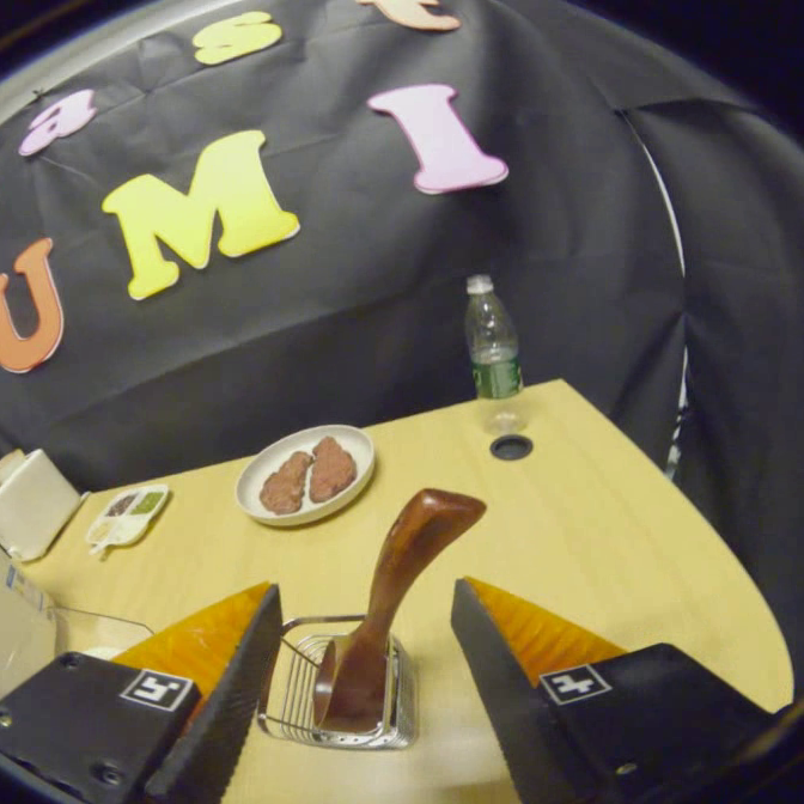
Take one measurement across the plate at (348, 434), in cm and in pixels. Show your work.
Actual size ≈ 20.0 cm
Opposite edges: (240, 505), (374, 447)
Size in the image = √((374 − 240)² + (505 − 447)²) = 146 px
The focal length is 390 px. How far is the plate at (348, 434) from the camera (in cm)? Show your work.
Depth = focal length × actual size / size in the image = 390 × 20.0 / 146 = 53.4 cm
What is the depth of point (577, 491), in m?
0.341
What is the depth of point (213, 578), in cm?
39.2
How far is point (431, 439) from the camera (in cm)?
51.8
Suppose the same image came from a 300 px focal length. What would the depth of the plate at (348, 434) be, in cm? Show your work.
Depth = focal length × actual size / size in the image = 300 × 20.0 / 146 = 41.1 cm
